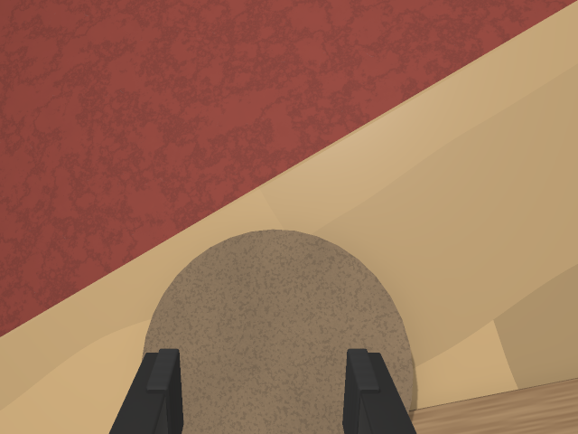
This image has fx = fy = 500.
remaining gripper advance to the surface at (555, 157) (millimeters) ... 60
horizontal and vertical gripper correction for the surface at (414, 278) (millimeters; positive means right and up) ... 53, 8
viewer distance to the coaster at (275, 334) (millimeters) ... 174
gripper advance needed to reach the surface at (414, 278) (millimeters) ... 48
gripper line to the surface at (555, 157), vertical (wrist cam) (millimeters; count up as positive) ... 48
